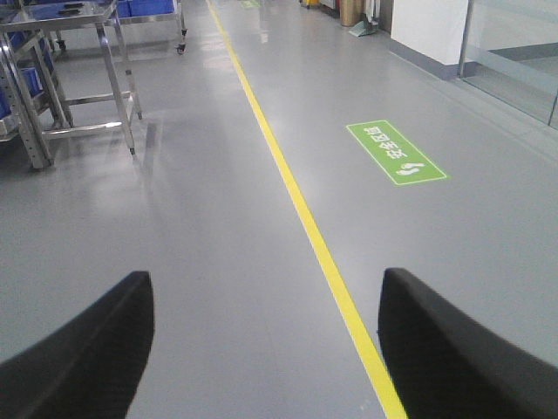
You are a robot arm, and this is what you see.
Question: If I'm looking through this camera, how far away is the spot at pixel 55,292?
Answer: around 156 cm

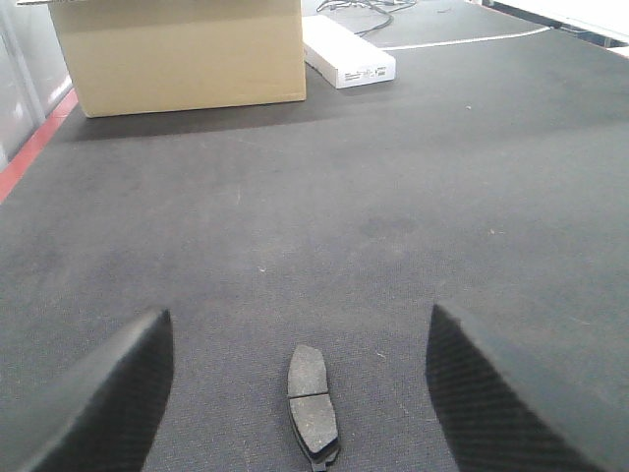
Question: If I'm looking through this camera, how far away is the spot at pixel 340,104?
Answer: around 97 cm

